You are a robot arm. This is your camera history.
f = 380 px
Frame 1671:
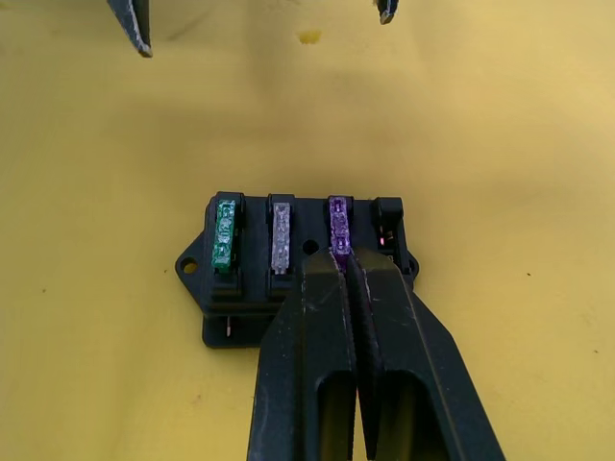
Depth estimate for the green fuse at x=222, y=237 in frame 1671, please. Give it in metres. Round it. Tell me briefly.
Looks like 0.11 m.
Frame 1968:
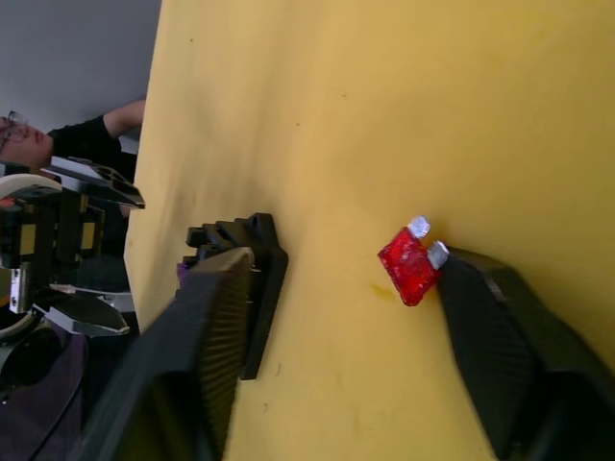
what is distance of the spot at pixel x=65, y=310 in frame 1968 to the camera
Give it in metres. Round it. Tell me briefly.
Looks like 0.21 m.
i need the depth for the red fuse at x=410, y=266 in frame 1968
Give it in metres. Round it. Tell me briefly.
That's 0.10 m.
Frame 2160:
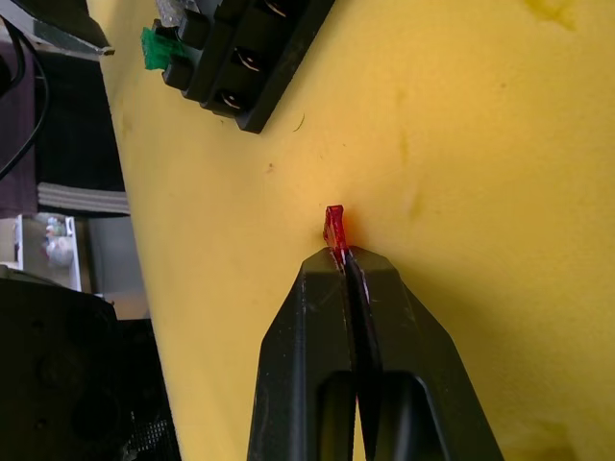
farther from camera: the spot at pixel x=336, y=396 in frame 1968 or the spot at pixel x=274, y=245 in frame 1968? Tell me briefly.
I'd go with the spot at pixel x=274, y=245 in frame 1968.
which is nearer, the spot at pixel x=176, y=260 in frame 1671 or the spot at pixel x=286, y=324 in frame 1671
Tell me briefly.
The spot at pixel x=286, y=324 in frame 1671, I think.
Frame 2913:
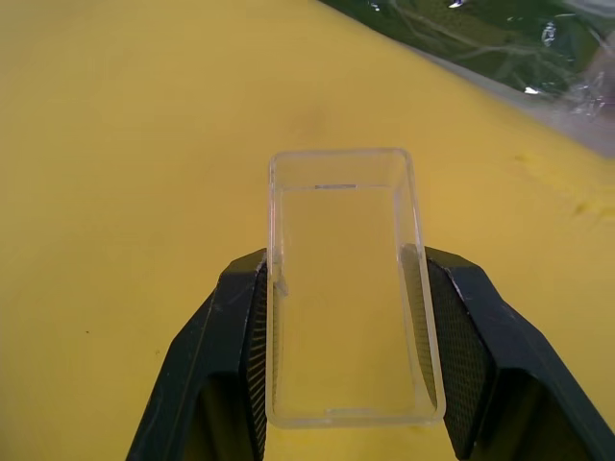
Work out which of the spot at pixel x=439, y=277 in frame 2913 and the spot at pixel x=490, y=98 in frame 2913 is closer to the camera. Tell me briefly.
The spot at pixel x=439, y=277 in frame 2913 sits closer.
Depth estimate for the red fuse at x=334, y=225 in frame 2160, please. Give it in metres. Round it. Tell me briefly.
Close to 0.10 m.
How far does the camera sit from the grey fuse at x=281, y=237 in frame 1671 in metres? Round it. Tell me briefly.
Roughly 0.11 m from the viewpoint.
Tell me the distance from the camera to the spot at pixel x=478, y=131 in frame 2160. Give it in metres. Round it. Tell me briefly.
Around 0.08 m.
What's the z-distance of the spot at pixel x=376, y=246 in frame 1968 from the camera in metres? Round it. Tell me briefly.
Roughly 0.11 m.
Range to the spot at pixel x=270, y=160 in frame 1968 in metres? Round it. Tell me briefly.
Roughly 0.18 m from the viewpoint.
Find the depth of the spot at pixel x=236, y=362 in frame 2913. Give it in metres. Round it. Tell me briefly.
I'd estimate 0.06 m.
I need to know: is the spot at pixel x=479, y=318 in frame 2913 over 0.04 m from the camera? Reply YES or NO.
YES
